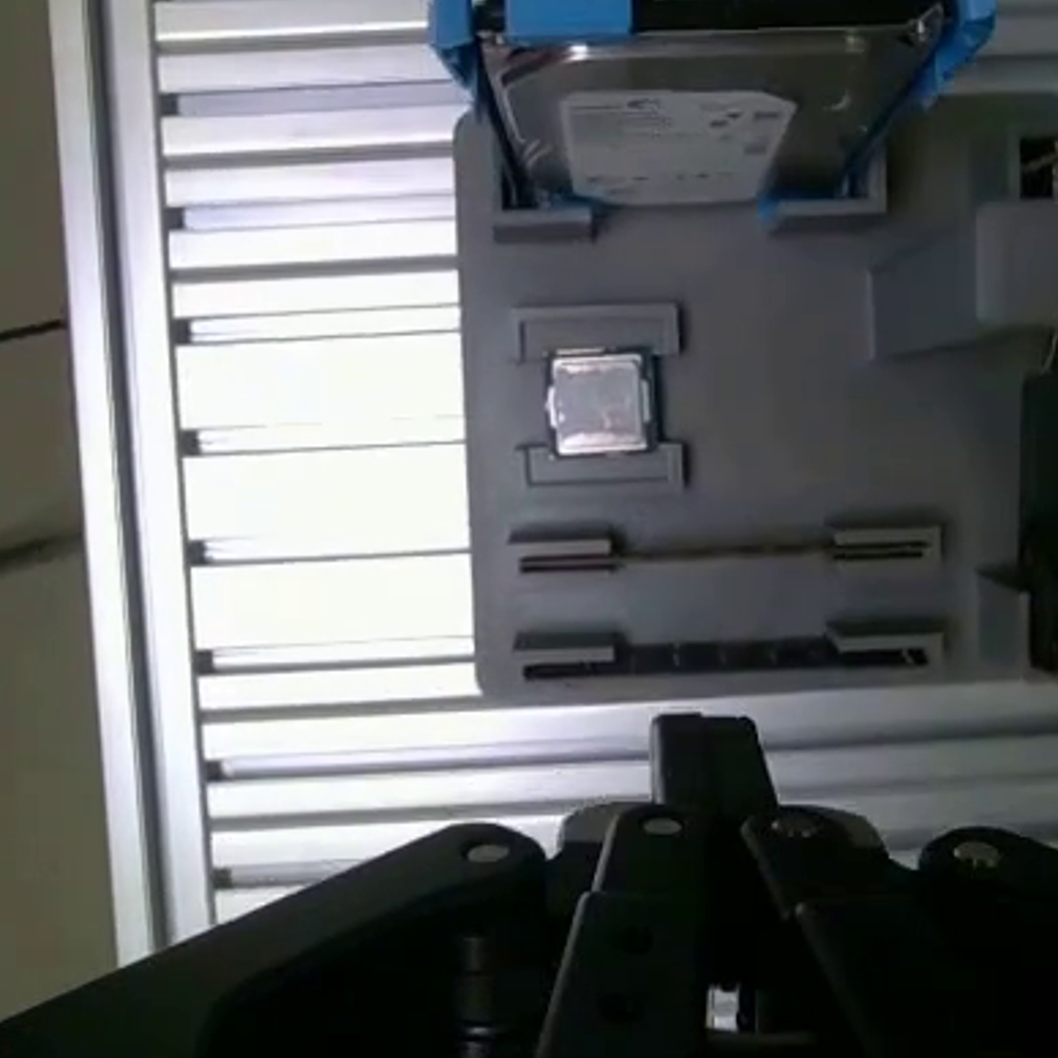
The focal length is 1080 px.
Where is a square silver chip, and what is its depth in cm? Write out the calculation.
Position in the image: (601, 388)
Edges: (546, 406), (649, 399)
Size in the image = √((649 - 546)² + (406 - 399)²) = 103 px
Real size ≈ 3.5 cm
Depth = focal length × real size / size in the image = 1080 × 3.5 / 103 = 36.7 cm
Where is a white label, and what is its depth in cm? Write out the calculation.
Position in the image: (642, 145)
Edges: (565, 147), (778, 147)
Size in the image = 778 - 565 = 213 px
Real size ≈ 5.9 cm
Depth = focal length × real size / size in the image = 1080 × 5.9 / 213 = 29.9 cm
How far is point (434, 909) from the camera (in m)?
0.10
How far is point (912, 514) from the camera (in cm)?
37.6
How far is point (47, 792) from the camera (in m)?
1.15
